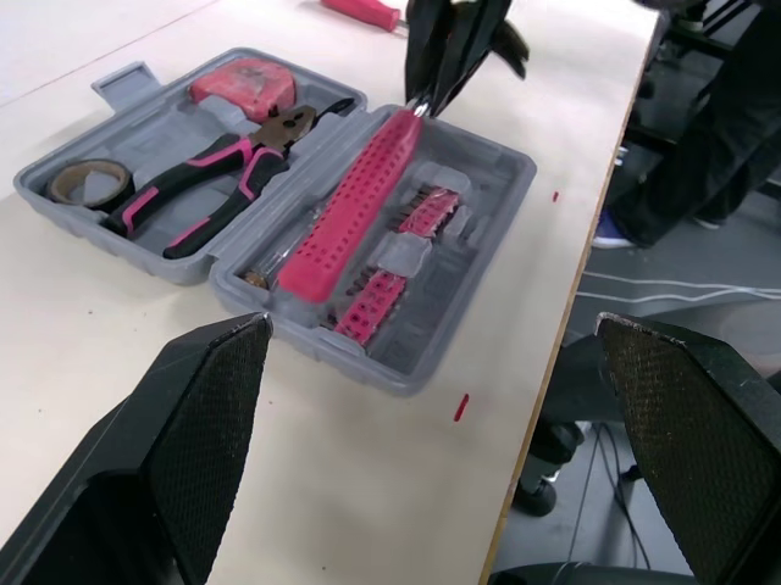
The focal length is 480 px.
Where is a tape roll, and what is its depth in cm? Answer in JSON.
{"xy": [71, 177], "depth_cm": 26.1}
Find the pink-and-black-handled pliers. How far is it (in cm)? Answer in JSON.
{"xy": [261, 151], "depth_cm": 28.9}
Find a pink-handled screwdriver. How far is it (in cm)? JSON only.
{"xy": [383, 21], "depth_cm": 44.1}
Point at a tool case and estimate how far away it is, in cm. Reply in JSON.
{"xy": [155, 128], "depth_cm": 30.2}
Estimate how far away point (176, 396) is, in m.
0.064
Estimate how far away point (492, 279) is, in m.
0.269
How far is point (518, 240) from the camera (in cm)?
29.2
